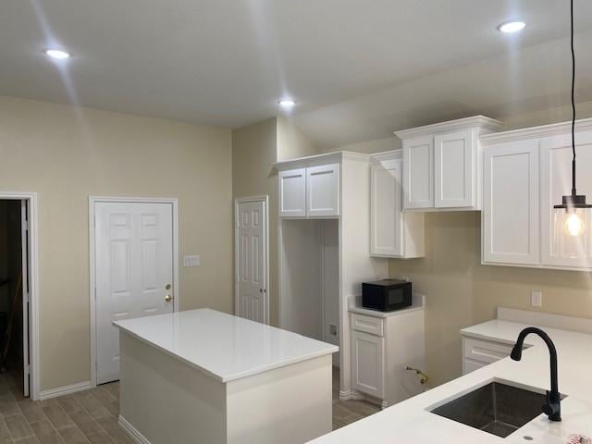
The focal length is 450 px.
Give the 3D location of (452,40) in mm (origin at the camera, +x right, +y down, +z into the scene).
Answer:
(1016, -1178, 2934)

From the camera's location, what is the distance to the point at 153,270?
198 inches

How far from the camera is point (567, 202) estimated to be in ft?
6.34

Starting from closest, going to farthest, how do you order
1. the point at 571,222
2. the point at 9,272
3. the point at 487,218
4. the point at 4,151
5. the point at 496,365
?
the point at 571,222, the point at 496,365, the point at 487,218, the point at 4,151, the point at 9,272

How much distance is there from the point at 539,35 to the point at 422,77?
94 cm

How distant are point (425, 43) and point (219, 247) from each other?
3472mm

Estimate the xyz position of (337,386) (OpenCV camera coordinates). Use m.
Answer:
(0.41, 1.65, 4.56)

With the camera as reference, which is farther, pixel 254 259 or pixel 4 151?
pixel 254 259

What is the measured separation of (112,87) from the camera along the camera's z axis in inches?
154

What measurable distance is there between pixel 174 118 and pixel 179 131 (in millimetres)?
197

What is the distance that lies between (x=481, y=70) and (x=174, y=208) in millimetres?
3455

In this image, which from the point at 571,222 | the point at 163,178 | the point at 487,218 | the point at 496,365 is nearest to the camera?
the point at 571,222

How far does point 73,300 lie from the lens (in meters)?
4.48

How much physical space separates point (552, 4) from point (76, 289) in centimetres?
451

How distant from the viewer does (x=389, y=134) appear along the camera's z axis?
4.55 m

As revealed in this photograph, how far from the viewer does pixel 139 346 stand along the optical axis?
131 inches

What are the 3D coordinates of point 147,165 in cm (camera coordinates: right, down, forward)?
(-164, -63, 500)

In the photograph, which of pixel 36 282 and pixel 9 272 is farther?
pixel 9 272

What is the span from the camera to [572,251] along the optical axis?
2984 millimetres

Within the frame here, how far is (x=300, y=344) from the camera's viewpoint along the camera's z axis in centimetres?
288

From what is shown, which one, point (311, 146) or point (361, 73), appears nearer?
point (361, 73)

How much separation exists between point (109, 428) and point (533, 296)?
3518mm

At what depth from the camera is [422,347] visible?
14.0 feet
